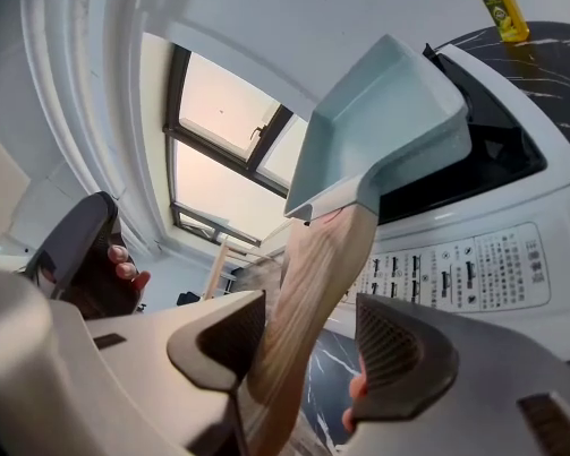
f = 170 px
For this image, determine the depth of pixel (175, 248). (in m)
Looks like 3.96 m.
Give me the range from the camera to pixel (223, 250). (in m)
Approximately 2.66 m.
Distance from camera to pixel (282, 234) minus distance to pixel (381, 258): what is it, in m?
Pixel (282, 234) sits 2.54 m further back.
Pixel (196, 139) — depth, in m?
Around 1.43 m.
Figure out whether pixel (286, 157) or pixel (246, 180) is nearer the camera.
Should be pixel (286, 157).
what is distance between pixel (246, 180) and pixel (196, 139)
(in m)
Roughly 0.66 m in a straight line.
